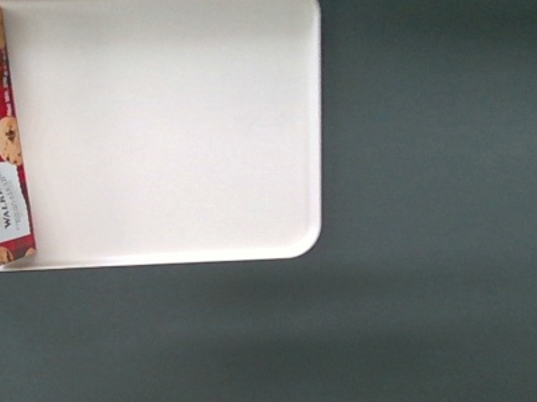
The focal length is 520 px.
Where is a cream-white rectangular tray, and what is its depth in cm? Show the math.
Location: (167, 97)
Edge pixels: (20, 129), (318, 115)
Apparent size = sqrt((318 - 20)^2 + (129 - 115)^2) = 298 px
Real size: about 29.6 cm
Distance = focal length * real size / apparent size = 520 * 29.6 / 298 = 51.7 cm
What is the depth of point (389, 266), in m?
0.542
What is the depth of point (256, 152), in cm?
51.7
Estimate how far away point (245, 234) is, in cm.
53.4
